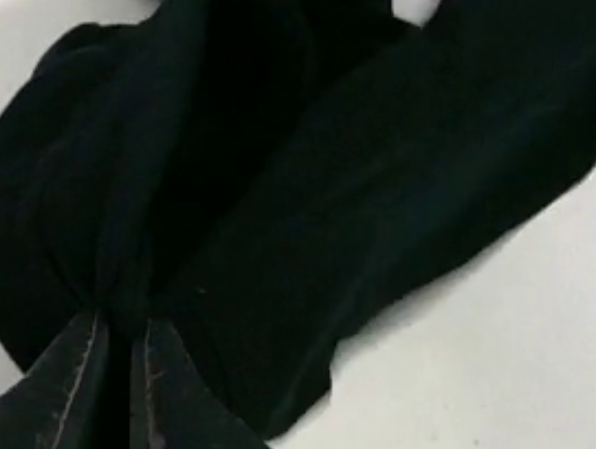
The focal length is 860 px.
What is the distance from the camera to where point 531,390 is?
1.624 ft

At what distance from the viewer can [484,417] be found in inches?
18.79

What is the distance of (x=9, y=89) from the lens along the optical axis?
39.0 centimetres

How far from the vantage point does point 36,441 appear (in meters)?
0.087

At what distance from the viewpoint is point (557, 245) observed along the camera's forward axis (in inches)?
20.63

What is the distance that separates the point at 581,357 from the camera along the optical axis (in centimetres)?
51.5
